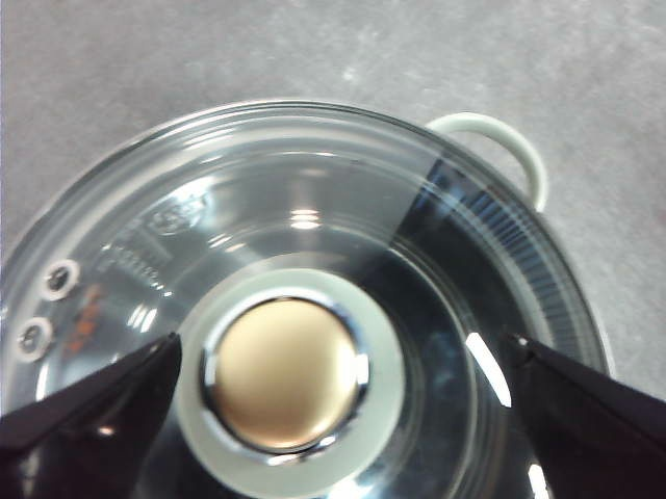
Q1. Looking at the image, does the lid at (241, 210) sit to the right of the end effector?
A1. no

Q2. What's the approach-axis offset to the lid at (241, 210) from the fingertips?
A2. 10.2 cm

